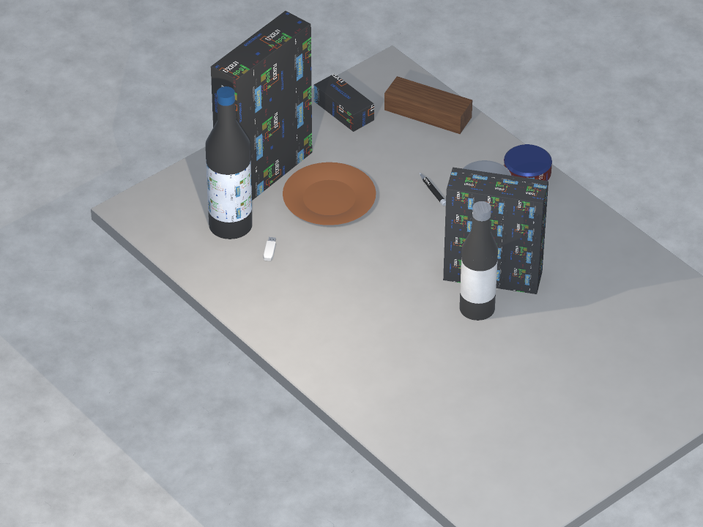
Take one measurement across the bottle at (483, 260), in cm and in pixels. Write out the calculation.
True span ~ 5.8 cm
Endpoints: (461, 260), (496, 261)
Span in the image = sqrt((496 - 461)**2 + (261 - 260)**2) = 35 px
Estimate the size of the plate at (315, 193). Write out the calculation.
True span ~ 16.2 cm
Endpoints: (283, 193), (375, 193)
Span in the image = 375 - 283 = 92 px
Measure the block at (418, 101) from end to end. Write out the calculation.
True span ~ 16.1 cm
Endpoints: (385, 91), (470, 118)
Span in the image = sqrt((470 - 385)**2 + (118 - 91)**2) = 89 px
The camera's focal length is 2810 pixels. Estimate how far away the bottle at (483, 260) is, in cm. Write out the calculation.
Distance from the camera = focal length * true span / span in the image = 2810 * 5.8 / 35 = 465.7 cm
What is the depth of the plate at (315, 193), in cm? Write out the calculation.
Distance from the camera = focal length * true span / span in the image = 2810 * 16.2 / 92 = 494.8 cm
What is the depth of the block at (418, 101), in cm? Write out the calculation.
Distance from the camera = focal length * true span / span in the image = 2810 * 16.1 / 89 = 508.3 cm
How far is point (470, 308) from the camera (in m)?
4.709
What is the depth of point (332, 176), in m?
4.974
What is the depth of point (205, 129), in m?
5.996
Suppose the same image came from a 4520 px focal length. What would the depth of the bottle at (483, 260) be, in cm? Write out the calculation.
Distance from the camera = focal length * true span / span in the image = 4520 * 5.8 / 35 = 749.0 cm
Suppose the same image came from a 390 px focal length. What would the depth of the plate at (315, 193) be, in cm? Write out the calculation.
Distance from the camera = focal length * true span / span in the image = 390 * 16.2 / 92 = 68.7 cm
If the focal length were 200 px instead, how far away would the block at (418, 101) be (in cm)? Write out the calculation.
Distance from the camera = focal length * true span / span in the image = 200 * 16.1 / 89 = 36.2 cm
